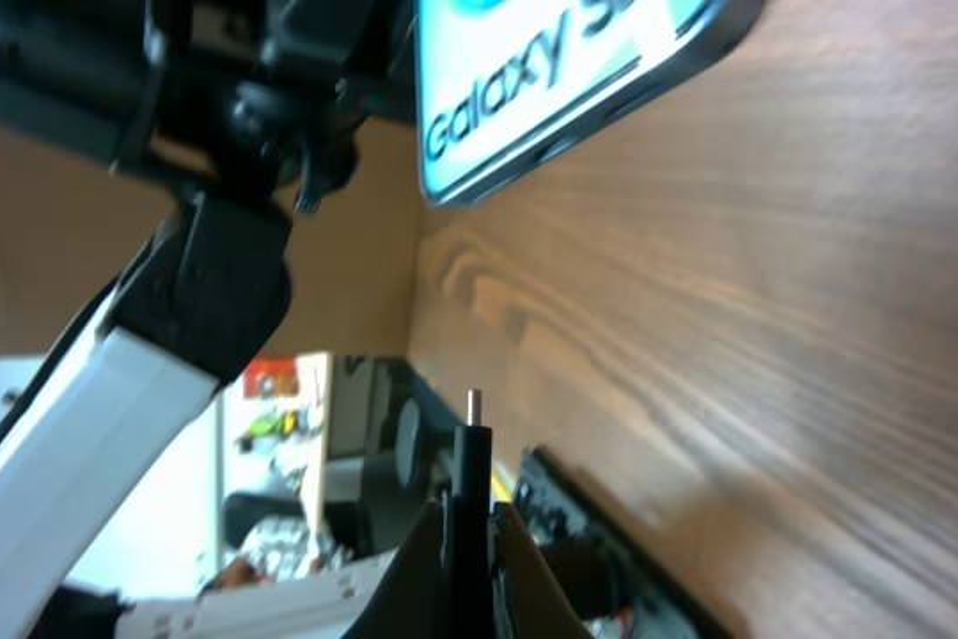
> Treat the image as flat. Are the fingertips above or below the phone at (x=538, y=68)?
below
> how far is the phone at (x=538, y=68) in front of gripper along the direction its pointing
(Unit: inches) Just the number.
0.7
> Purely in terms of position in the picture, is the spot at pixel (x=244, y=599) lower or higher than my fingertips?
lower
